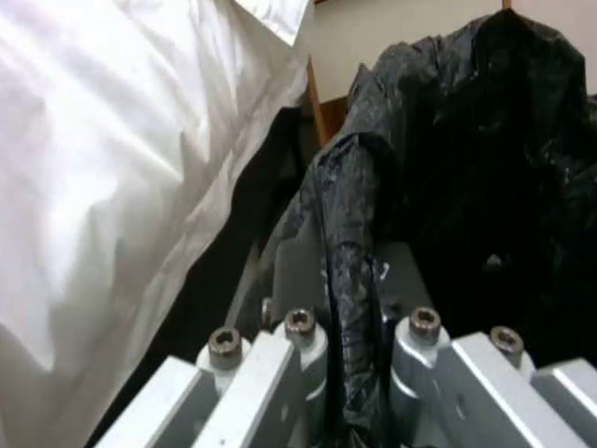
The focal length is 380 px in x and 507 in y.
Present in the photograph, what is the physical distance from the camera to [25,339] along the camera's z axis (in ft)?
0.503

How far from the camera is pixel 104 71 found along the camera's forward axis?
0.252m

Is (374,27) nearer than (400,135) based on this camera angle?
No

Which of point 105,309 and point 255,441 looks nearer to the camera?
point 255,441

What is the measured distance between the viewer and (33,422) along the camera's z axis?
6.16 inches

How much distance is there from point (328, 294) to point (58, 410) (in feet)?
0.469

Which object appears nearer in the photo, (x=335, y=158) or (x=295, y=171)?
(x=335, y=158)

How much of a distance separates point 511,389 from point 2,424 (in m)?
0.173

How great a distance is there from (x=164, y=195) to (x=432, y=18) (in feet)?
2.055

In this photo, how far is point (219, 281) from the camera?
43.8 centimetres

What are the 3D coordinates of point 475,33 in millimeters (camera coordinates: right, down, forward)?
(74, -60, 156)

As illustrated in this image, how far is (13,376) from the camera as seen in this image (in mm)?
146

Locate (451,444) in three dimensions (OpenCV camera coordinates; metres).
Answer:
(0.037, 0.039, 0.088)

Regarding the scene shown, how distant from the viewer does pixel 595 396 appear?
72 millimetres

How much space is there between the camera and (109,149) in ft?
0.757

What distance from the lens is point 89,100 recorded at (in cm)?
23.1

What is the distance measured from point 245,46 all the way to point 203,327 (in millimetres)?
274
